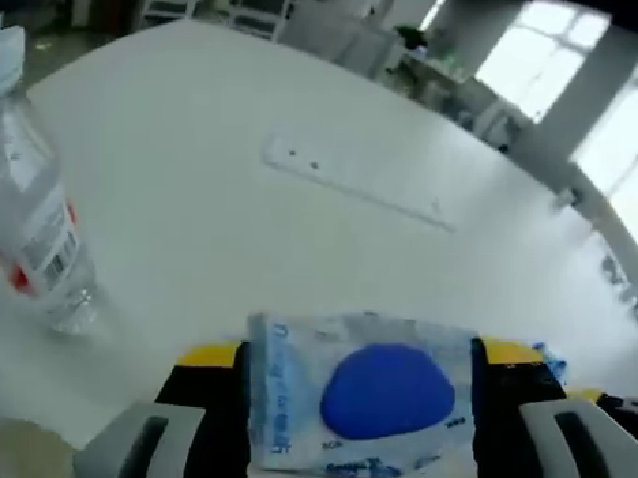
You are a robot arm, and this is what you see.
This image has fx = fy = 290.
> How far is the white tabletop located at (229,225) from me, looking through this camera? Roughly is fine.
About 26 cm
> Give me the range from the camera to the surface at (342,162). Roughly is fine.
About 39 cm
> How long would a straight line from the white tabletop located at (229,225) to the surface at (141,64) be? Roughly is fine.
About 40 cm
> Check which of the surface at (255,239) and the surface at (405,180) is farther from the camera.
The surface at (405,180)
> the surface at (141,64) or the surface at (570,113) nearer to camera
The surface at (141,64)
> When you look at this picture and think about how far things are from the camera, which would you say is nearer, the surface at (361,345) or the surface at (267,131)?
The surface at (361,345)
